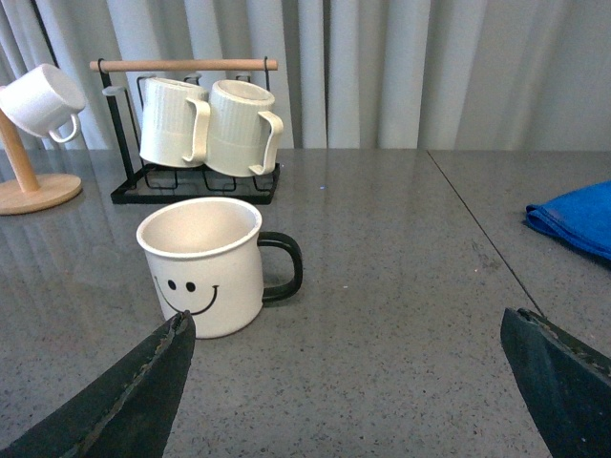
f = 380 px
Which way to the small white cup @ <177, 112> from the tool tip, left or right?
left
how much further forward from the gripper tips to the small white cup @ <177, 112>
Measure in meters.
0.393
